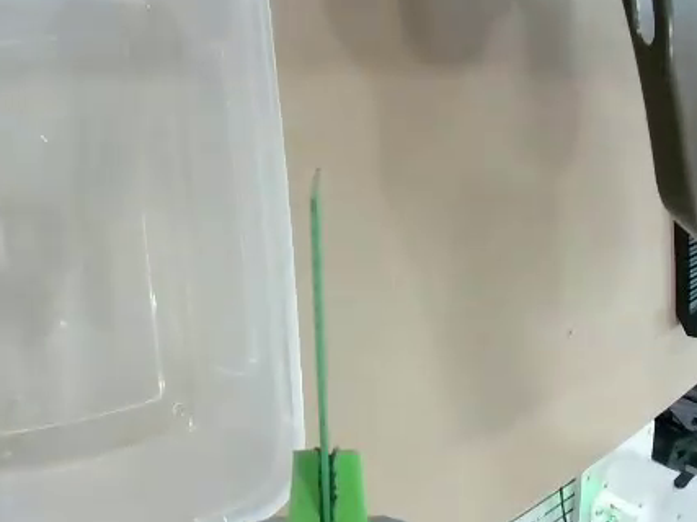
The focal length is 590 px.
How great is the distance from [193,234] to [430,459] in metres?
0.289

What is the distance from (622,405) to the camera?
683 millimetres

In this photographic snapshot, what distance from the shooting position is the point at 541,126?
21.52 inches

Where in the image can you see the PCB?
[319,349]

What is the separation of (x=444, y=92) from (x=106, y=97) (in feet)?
0.891

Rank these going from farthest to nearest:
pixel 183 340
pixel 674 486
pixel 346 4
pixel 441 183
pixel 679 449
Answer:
pixel 679 449
pixel 674 486
pixel 441 183
pixel 346 4
pixel 183 340

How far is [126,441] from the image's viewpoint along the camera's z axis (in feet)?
1.121

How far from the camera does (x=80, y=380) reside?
1.073 feet

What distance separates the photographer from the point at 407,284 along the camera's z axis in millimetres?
465

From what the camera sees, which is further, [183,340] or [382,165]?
[382,165]

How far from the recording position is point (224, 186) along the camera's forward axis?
0.352 m

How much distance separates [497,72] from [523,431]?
0.352m

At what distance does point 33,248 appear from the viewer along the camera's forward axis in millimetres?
308

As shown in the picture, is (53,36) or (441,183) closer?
(53,36)

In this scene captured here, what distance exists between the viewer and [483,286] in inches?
20.28

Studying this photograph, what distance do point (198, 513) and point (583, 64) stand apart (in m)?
0.569

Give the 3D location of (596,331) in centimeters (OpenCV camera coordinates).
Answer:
(28.3, 7.7, 62.7)

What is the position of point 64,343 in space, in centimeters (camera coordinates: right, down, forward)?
(-16.9, 4.7, 32.1)
